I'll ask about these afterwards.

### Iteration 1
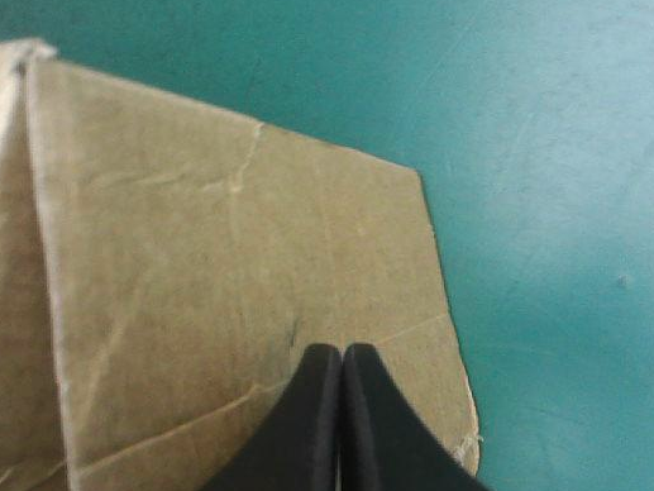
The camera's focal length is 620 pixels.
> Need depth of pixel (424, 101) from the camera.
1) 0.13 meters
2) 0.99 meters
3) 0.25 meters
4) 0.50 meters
3

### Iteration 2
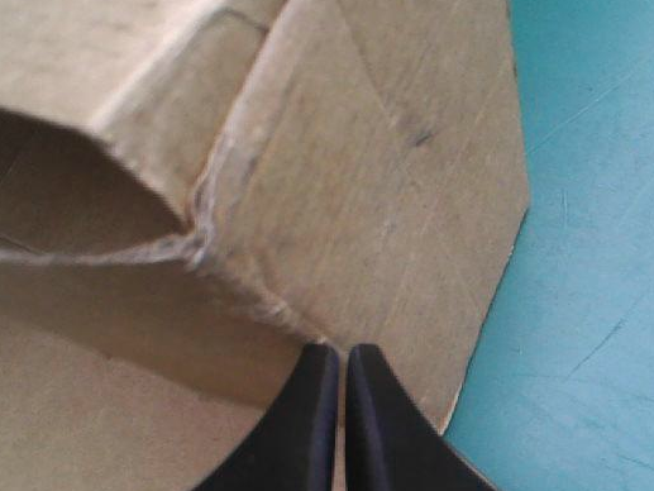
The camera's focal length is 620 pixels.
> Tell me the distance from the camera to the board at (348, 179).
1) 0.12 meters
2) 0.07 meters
1
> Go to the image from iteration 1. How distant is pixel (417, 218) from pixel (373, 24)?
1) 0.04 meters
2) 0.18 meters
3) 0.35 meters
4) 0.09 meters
4

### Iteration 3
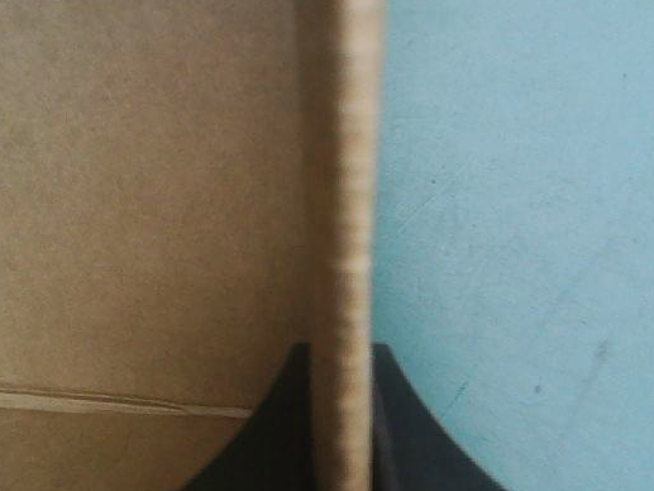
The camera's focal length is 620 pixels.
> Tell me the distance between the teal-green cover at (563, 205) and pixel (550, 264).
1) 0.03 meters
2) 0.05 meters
1
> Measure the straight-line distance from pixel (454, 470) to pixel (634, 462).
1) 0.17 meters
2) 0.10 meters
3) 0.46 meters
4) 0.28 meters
4
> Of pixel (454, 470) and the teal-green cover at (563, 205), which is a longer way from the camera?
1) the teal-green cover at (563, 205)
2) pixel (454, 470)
1

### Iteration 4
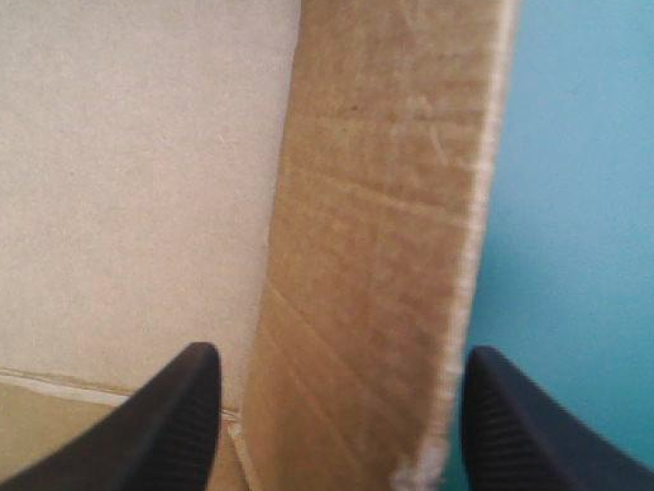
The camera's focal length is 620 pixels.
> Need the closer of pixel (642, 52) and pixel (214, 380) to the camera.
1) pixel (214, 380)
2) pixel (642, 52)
1
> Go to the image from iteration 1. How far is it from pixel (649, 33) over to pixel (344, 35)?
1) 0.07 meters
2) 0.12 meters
2
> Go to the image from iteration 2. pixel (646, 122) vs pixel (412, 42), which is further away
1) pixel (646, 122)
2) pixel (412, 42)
1
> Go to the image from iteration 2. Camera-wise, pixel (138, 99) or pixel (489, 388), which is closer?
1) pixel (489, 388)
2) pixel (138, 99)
2
